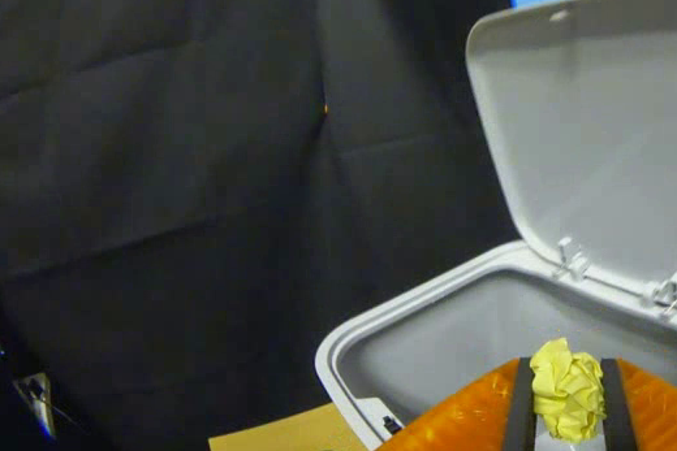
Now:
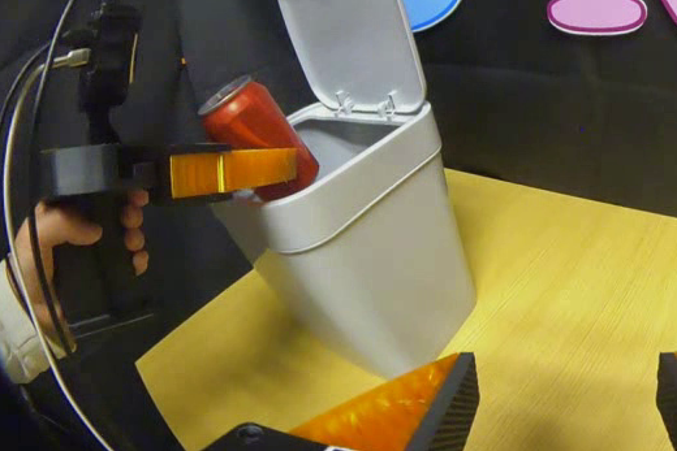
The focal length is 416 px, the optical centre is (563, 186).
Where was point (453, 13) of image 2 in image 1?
out of view
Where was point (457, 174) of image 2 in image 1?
hidden
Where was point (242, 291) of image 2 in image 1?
hidden
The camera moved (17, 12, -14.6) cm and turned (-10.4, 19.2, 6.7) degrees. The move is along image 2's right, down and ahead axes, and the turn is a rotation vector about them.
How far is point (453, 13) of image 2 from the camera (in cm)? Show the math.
Match in image 1: out of view, so can't triangulate
Estimated depth ≈ 49.0 cm
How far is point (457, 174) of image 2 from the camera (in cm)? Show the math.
Match in image 1: hidden, so can't triangulate
Estimated depth ≈ 77.5 cm
